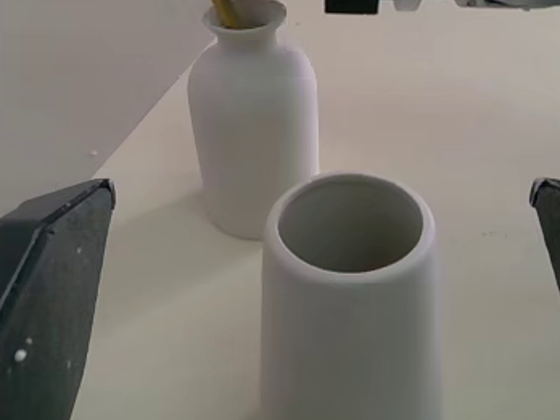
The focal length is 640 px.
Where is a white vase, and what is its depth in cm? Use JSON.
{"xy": [251, 82], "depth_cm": 33.4}
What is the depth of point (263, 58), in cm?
33.1
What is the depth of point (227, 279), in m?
0.379
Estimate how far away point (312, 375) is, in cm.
21.7
